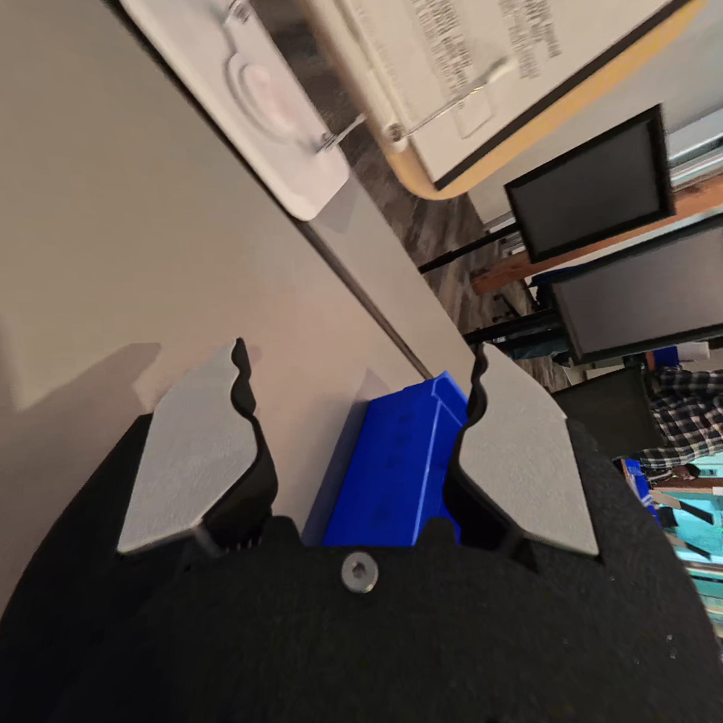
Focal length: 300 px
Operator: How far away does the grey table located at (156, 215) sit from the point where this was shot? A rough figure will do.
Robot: Roughly 22 cm from the viewpoint.
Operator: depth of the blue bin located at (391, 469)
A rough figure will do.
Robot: Roughly 26 cm from the viewpoint.
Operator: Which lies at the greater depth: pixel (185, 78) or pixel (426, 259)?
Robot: pixel (426, 259)
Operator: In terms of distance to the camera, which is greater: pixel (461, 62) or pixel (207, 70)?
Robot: Farther: pixel (207, 70)
